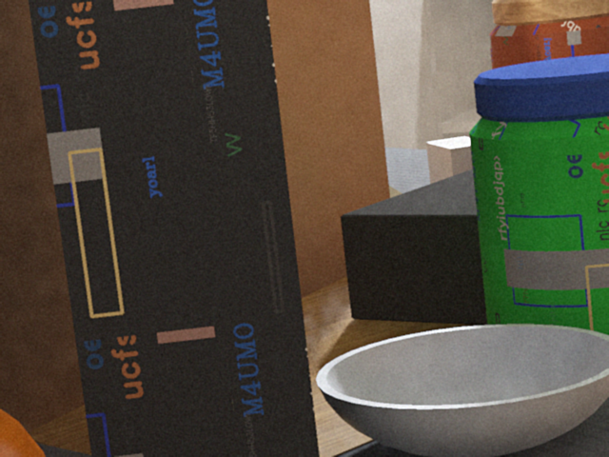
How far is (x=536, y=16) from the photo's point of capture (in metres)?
0.920

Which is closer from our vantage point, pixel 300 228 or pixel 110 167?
pixel 110 167

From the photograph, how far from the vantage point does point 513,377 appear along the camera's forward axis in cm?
54.5

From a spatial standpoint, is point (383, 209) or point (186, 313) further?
point (383, 209)

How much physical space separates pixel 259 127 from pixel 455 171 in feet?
1.744

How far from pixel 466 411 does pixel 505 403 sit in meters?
0.011

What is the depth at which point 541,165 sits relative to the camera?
55.8 cm

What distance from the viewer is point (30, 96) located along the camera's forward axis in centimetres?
58.3

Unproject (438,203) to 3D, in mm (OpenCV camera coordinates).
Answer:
(55, -10, 688)

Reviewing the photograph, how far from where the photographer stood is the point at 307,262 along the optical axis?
2.469ft

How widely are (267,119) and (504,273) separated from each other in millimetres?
178

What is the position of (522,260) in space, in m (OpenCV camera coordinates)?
(0.075, 0.011, 0.571)

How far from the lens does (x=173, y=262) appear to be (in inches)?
16.97

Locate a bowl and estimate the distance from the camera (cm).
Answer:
(470, 379), 54.9 cm

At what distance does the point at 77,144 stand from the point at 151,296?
0.044 m

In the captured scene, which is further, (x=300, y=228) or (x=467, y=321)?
(x=300, y=228)

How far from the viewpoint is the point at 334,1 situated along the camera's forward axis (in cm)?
77.8

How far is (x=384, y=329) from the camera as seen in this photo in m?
0.670
